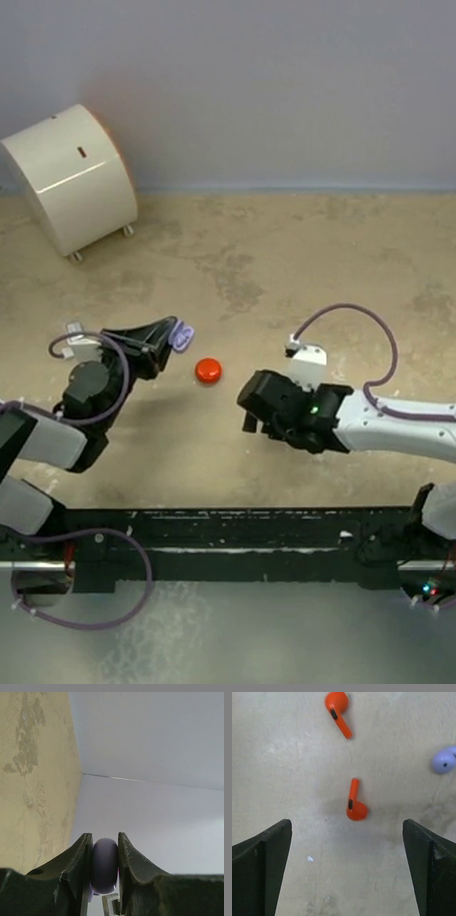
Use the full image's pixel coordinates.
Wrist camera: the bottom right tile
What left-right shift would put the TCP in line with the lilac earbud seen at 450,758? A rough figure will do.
right by 7 cm
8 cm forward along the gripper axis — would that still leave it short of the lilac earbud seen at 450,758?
no
